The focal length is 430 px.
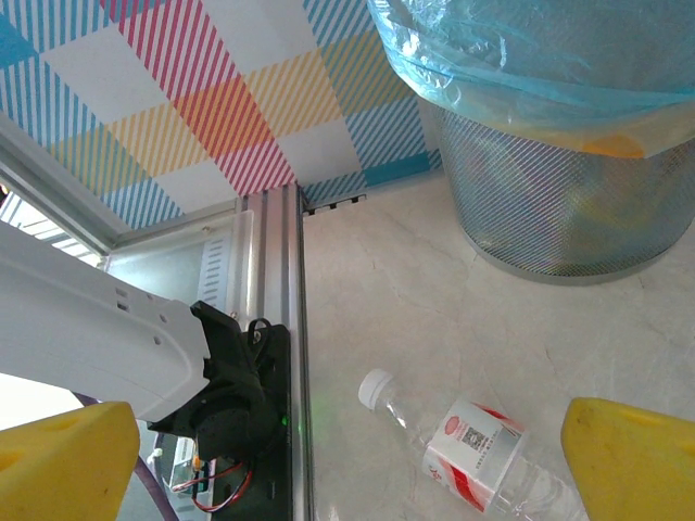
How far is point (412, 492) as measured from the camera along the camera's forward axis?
32.8cm

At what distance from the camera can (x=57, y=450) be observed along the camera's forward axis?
6.9cm

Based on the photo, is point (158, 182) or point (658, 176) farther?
point (158, 182)

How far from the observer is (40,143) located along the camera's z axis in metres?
0.50

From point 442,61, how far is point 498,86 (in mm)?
34

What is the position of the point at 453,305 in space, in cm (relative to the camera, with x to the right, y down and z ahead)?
(10.6, 4.1, 40.7)

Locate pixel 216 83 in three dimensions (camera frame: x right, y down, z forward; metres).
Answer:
(-0.135, -0.193, 0.456)

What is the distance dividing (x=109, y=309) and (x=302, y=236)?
323mm

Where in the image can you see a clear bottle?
(478, 440)

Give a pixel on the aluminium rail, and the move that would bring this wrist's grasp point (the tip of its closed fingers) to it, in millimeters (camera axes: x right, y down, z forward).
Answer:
(289, 277), offset (-62, -18, 393)

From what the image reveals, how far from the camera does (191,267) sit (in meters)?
0.54

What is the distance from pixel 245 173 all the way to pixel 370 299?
25.0 cm

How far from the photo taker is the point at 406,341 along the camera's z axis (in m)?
0.40

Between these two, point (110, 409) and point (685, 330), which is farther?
point (685, 330)

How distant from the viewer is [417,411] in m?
0.36

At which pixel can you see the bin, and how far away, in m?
(565, 207), 0.298 m

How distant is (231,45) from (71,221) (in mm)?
328

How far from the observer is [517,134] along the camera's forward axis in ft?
0.78

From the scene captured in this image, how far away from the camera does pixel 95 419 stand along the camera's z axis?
0.261 ft

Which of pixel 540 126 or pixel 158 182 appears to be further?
pixel 158 182
